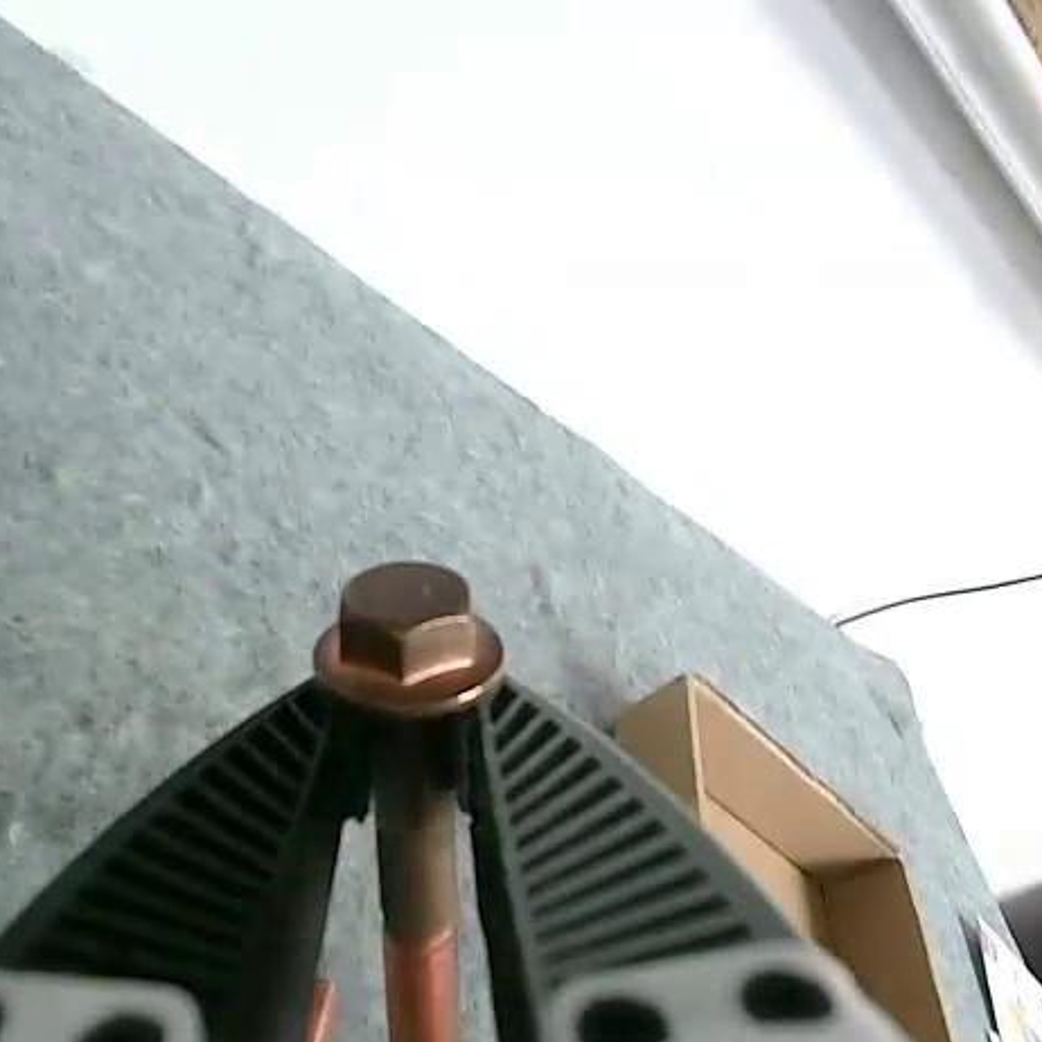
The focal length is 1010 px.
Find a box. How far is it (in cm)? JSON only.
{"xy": [824, 867], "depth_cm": 45.5}
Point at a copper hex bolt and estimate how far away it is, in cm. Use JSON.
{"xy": [409, 652], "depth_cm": 10.9}
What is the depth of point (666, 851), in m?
0.088
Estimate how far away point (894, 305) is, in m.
0.529
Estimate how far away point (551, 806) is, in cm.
9.8
